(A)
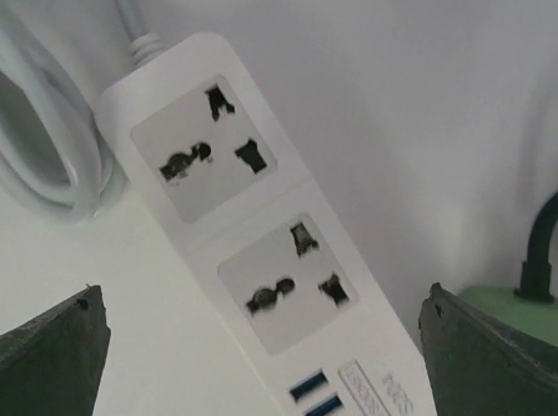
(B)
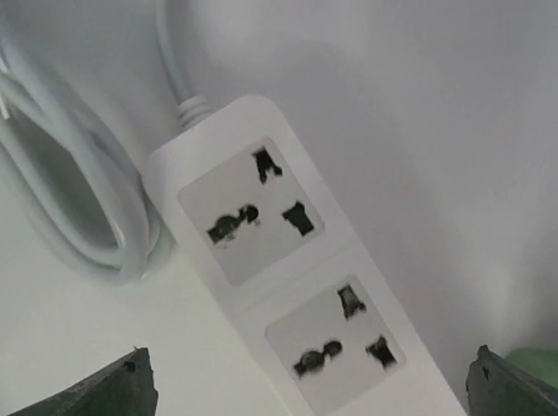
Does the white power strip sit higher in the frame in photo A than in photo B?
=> yes
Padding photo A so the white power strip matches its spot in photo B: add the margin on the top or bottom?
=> top
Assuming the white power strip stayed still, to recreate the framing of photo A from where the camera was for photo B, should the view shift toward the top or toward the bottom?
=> toward the bottom
